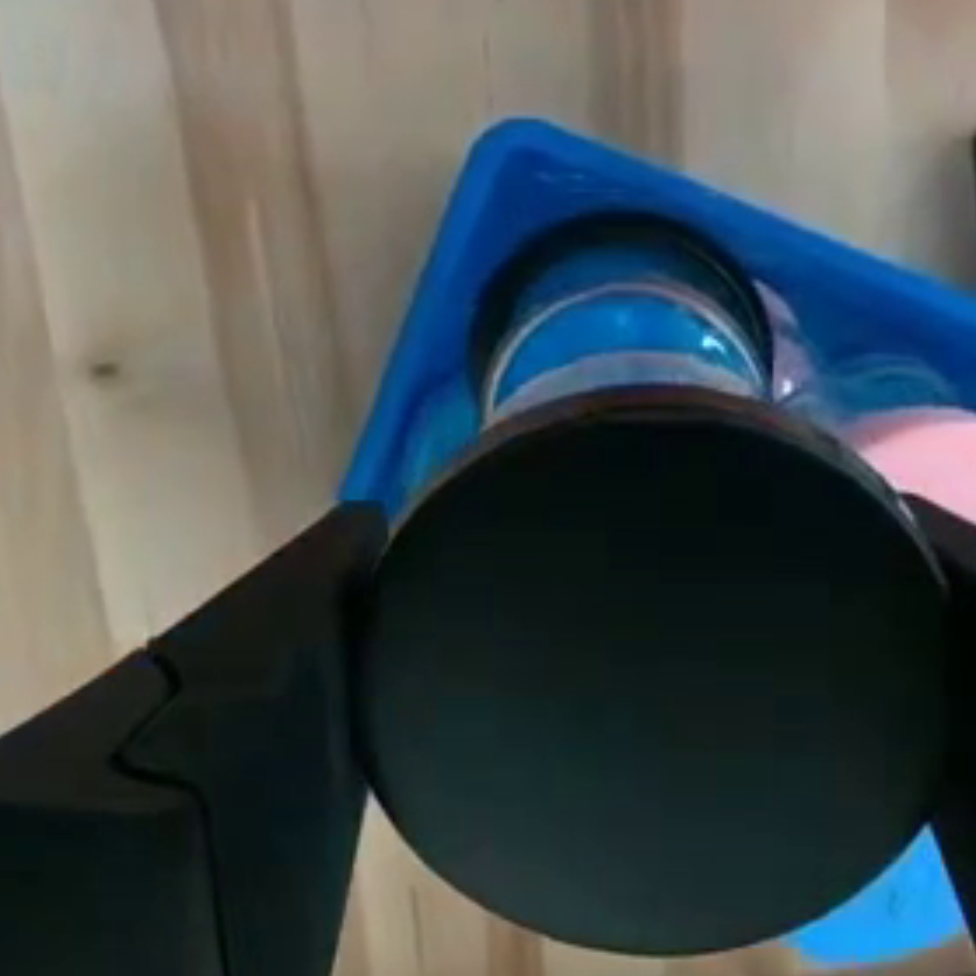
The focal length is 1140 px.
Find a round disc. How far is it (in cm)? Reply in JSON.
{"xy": [655, 634], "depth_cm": 8.3}
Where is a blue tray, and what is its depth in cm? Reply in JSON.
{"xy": [484, 239], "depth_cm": 17.7}
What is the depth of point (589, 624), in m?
0.08
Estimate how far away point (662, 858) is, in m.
0.09
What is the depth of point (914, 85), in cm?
24.1
